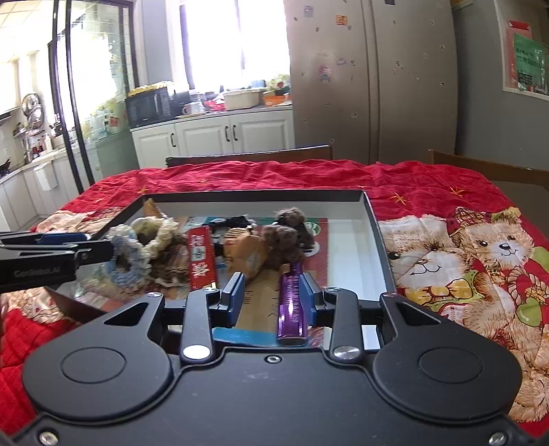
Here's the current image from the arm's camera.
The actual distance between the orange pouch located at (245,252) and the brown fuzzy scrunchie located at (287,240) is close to 4 centimetres.
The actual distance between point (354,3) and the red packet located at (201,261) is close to 134 centimetres.
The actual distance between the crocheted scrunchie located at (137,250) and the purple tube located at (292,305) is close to 14 centimetres.
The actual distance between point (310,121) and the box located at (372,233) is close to 111 centimetres.
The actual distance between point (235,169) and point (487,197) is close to 47 centimetres.
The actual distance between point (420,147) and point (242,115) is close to 113 centimetres.
